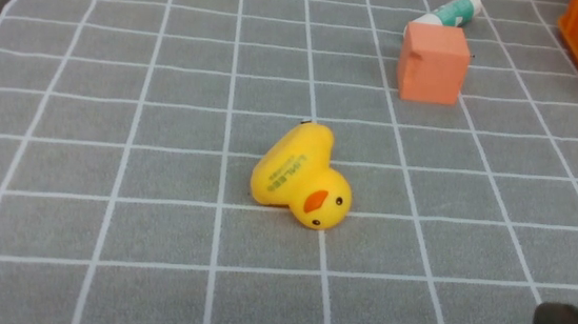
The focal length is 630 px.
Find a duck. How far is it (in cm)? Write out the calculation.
Location: (300, 183)
Edge pixels: (268, 152), (352, 194)
Apparent size = sqrt((352 - 268)^2 + (194 - 152)^2) = 94 px
Actual size: about 4.6 cm
Distance from the camera = focal length * actual size / apparent size = 630 * 4.6 / 94 = 30.8 cm
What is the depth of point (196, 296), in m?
0.269
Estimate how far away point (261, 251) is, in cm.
29.3
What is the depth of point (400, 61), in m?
0.418
